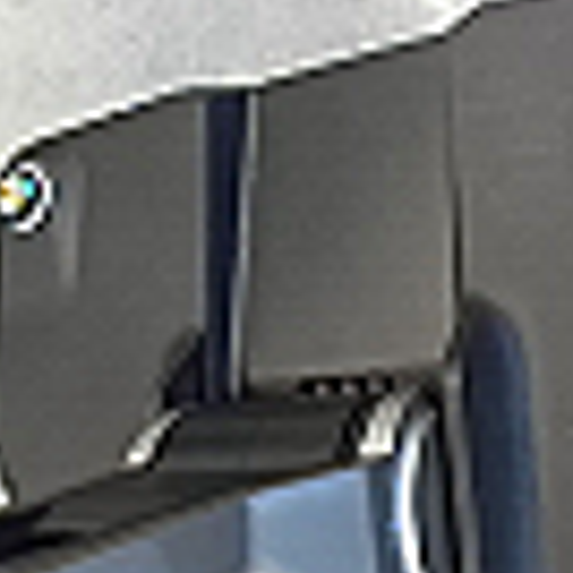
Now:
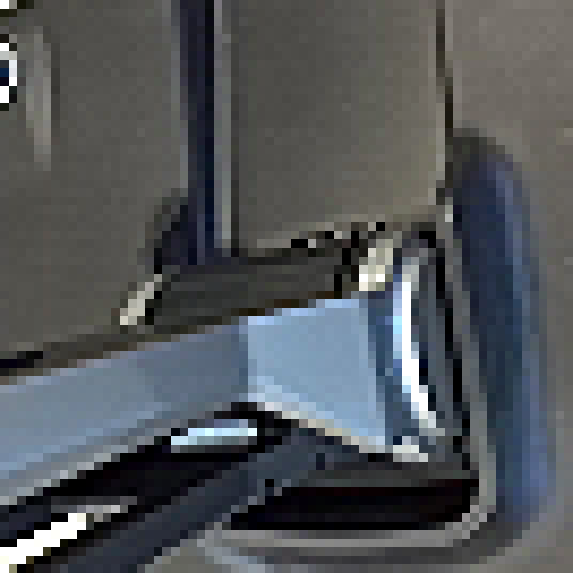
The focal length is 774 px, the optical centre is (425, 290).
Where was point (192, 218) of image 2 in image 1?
[206, 350]
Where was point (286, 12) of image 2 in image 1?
[310, 162]
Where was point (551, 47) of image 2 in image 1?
[560, 224]
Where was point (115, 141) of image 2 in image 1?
[137, 272]
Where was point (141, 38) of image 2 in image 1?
[171, 178]
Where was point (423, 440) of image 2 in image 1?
out of view
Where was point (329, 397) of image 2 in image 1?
out of view
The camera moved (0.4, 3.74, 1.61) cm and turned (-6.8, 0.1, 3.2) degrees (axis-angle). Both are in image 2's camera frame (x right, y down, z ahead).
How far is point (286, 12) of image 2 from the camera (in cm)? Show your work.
Match in image 1: (310, 162)
Lens distortion: small
With the camera's turn undone = (310, 162) rotated by (6.8, -0.1, -3.2) degrees = (296, 72)
Parallax in y = 72 - 12 = 60 px
Pixels from centre = 72 - 290 = -218 px
Depth = (focal length * move down - pixels from centre * move ahead) / parallax = (774 * 3.74 - (-218) * 1.61) / 60 = (2894.76 - (-350.98)) / 60 = 3245.74 / 60 = 54.1 cm
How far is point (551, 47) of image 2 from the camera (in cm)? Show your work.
Match in image 1: (560, 224)
Lens distortion: small
With the camera's turn undone = (560, 224) rotated by (6.8, -0.1, -3.2) degrees = (554, 123)
Parallax in y = 123 - 47 = 76 px
Pixels from centre = 123 - 290 = -167 px
Depth = (focal length * move down - pixels from centre * move ahead) / parallax = (774 * 3.74 - (-167) * 1.61) / 76 = (2894.76 - (-268.87)) / 76 = 3163.63 / 76 = 41.6 cm
